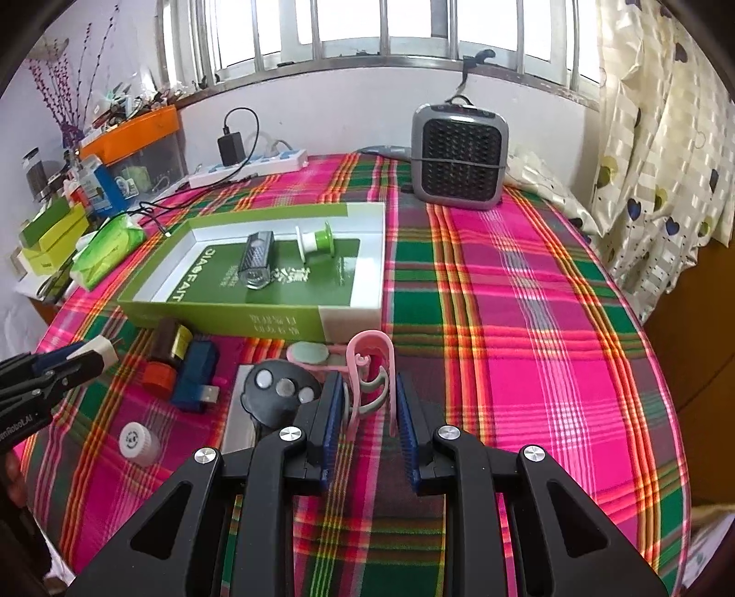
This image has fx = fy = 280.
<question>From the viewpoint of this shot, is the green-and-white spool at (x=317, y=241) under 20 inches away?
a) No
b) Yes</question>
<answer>b)</answer>
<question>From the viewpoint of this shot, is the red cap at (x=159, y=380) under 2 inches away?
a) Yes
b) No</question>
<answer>b)</answer>
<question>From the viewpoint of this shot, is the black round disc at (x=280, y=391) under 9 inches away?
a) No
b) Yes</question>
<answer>b)</answer>
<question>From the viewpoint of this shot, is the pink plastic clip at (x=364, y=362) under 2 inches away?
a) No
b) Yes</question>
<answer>a)</answer>
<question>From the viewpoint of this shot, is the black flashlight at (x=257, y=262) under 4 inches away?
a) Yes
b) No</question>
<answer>b)</answer>
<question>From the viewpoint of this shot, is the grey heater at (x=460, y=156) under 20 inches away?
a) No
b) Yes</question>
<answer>b)</answer>
